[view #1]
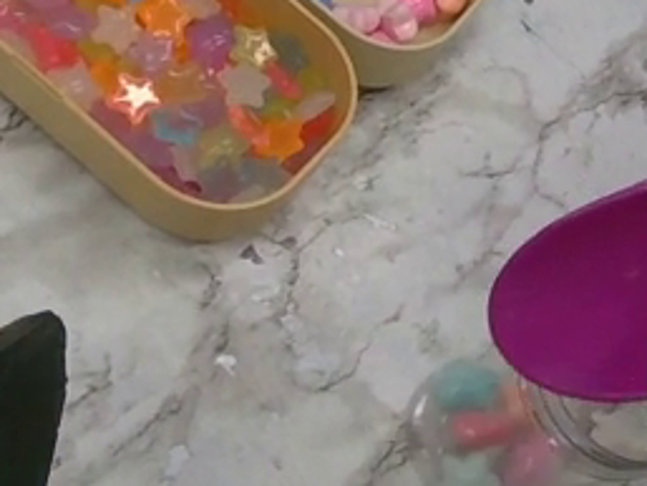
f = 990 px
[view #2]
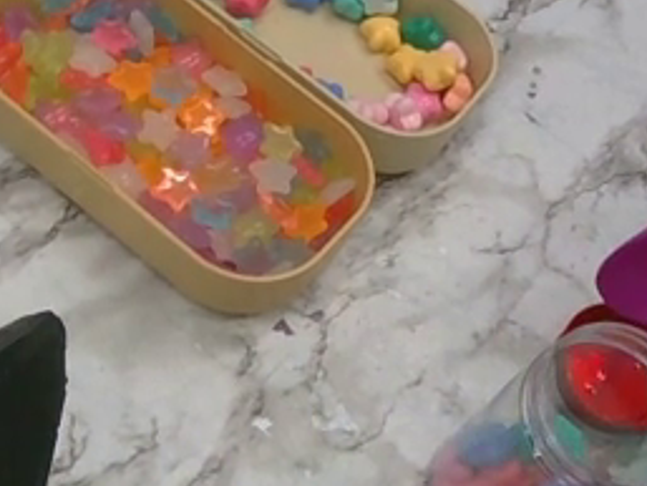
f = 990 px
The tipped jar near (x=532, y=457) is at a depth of 13.5 in.
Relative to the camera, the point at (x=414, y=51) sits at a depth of 20.3 in.
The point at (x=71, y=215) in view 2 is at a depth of 17.7 in.
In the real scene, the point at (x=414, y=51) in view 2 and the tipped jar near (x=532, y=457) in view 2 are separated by 9.7 in, point to point.
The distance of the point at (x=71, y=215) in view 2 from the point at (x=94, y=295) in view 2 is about 1.6 in.
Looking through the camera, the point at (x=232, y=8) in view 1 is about 16.6 in away.
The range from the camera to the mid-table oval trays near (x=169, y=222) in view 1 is 15.3 in.
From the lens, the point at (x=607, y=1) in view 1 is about 20.4 in away.
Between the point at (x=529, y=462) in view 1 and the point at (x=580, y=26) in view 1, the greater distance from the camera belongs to the point at (x=580, y=26) in view 1.
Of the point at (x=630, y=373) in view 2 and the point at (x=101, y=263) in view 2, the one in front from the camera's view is the point at (x=630, y=373) in view 2.
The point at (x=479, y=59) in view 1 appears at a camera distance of 18.8 in.
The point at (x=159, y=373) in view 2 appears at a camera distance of 16.7 in.
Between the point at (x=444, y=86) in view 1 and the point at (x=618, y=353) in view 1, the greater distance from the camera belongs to the point at (x=444, y=86) in view 1.
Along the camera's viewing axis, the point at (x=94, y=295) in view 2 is 17.1 in out.
